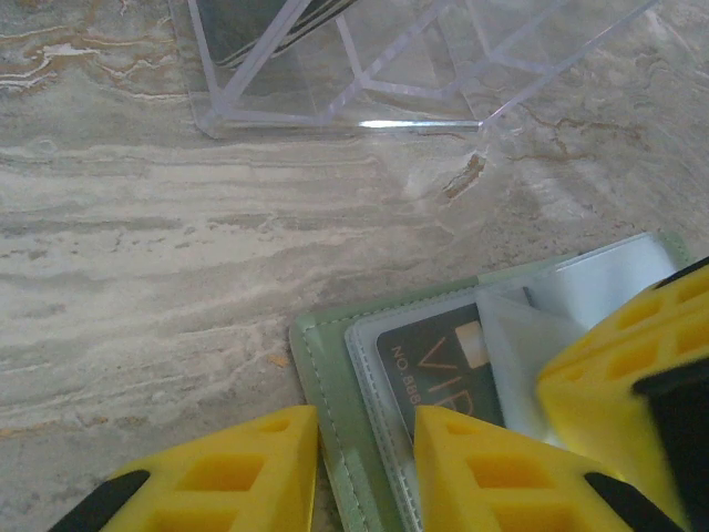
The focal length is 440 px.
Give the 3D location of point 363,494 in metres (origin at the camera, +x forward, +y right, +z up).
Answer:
(0.094, 0.001, -0.050)

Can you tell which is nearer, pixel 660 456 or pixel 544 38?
pixel 660 456

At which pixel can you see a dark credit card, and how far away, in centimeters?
[438, 355], 10.7 centimeters

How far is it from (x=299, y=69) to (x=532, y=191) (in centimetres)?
8.8

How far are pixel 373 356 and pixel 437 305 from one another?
23 millimetres

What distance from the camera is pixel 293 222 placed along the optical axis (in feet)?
0.372

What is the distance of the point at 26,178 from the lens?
93 mm

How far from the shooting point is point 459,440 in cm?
7.2

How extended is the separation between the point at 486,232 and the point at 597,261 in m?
0.041

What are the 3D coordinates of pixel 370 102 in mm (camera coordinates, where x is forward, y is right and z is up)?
(138, 3, 52)

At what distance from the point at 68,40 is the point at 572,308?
0.507 ft

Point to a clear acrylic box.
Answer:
(366,67)

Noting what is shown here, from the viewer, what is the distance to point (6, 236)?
0.088m

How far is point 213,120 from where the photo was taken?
0.375 ft

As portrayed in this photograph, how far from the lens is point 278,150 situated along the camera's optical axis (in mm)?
119

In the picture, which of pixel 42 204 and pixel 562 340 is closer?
pixel 42 204

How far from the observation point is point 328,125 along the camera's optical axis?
128 millimetres

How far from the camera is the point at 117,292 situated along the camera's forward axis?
0.092 m

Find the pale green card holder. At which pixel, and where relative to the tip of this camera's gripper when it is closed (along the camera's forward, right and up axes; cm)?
(334,367), offset (0.8, -0.7, 1.2)

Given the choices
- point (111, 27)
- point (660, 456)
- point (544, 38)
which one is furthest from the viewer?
point (544, 38)
